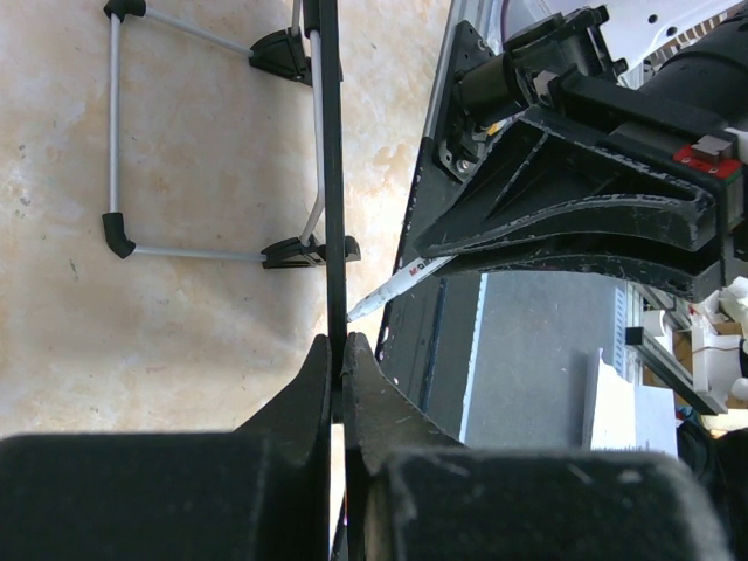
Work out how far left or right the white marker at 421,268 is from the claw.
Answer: Compared with the fingertips, the white marker at 421,268 sits off to the side by 39 millimetres right.
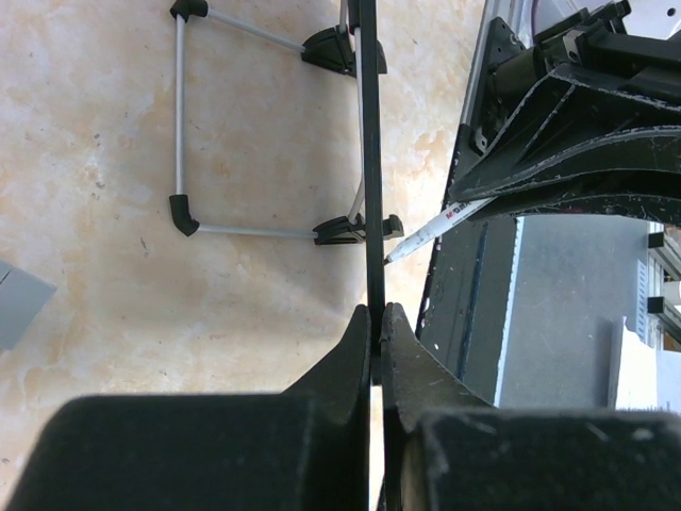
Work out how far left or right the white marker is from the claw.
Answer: Compared with the fingertips, the white marker sits off to the side by 42 millimetres right.
